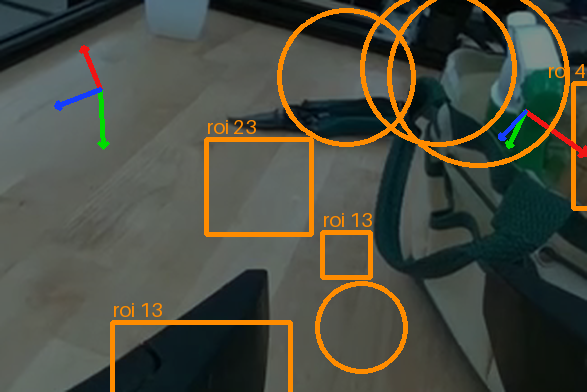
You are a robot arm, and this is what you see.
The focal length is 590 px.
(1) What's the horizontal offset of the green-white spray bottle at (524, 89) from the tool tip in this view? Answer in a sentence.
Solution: Laterally, the green-white spray bottle at (524, 89) lies away from the gripper tips by 6.9 centimetres right.
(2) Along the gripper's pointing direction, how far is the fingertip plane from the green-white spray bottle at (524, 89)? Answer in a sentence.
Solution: The axial distance from the jaws to the green-white spray bottle at (524, 89) is 12.8 centimetres.
